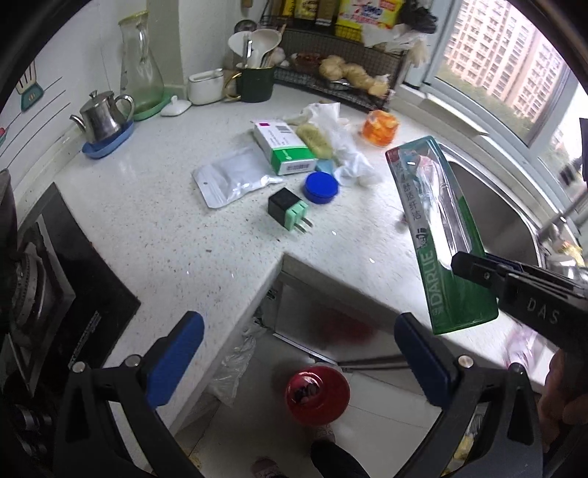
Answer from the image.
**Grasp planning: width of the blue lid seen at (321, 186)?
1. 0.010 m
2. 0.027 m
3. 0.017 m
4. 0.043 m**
4

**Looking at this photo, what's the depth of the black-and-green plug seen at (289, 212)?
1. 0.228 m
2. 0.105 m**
1

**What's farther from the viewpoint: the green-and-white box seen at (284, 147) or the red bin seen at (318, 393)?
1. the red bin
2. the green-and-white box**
1

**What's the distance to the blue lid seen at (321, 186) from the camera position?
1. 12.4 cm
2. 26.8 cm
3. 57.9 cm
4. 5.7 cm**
2

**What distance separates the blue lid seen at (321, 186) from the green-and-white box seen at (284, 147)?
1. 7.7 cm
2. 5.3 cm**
1

